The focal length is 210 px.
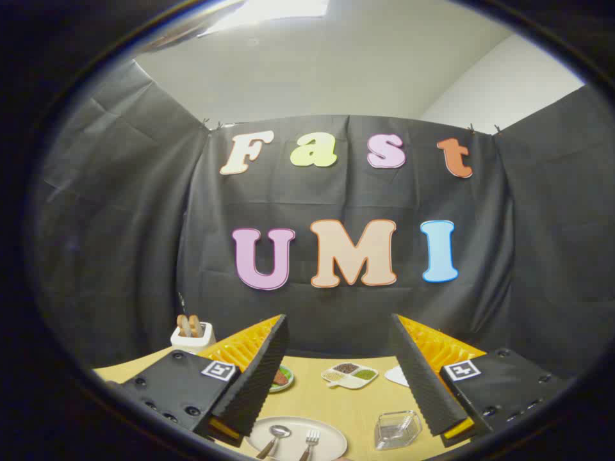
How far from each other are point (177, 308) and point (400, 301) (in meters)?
1.145

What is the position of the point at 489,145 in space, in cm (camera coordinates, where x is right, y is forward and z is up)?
(104.2, 79.9, 62.0)

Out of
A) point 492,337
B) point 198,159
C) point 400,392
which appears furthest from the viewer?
point 198,159

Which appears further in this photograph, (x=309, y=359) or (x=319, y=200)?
(x=319, y=200)

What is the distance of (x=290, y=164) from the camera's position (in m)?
0.998

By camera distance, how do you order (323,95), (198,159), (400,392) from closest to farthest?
(400,392) < (198,159) < (323,95)

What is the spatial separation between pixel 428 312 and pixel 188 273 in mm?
1170

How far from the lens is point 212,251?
0.957 meters

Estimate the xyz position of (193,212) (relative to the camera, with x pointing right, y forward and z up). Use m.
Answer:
(-0.632, 1.027, 0.114)

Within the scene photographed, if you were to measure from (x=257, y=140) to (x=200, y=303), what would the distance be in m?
1.036

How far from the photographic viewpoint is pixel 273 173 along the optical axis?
3.292ft

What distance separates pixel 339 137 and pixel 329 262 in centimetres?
72.5

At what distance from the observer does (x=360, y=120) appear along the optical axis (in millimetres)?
1019

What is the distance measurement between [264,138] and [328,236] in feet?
2.445

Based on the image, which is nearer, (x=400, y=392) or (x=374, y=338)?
(x=400, y=392)

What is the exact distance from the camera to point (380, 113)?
82.59 inches

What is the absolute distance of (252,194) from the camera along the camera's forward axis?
993 millimetres

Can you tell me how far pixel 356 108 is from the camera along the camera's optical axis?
2060 mm

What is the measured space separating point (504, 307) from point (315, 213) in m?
1.053

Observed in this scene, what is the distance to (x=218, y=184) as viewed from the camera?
1.048m

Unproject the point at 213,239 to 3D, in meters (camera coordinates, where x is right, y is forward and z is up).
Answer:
(-0.469, 0.971, -0.044)

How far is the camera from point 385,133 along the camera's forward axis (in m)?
0.967
